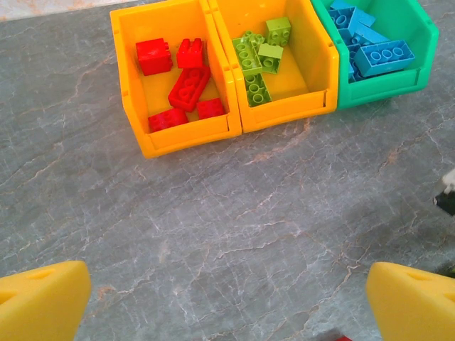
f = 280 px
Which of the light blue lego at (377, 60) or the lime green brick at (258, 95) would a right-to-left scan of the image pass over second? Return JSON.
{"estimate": "the lime green brick"}
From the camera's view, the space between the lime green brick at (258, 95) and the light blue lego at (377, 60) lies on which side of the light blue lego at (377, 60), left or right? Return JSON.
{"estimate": "left"}
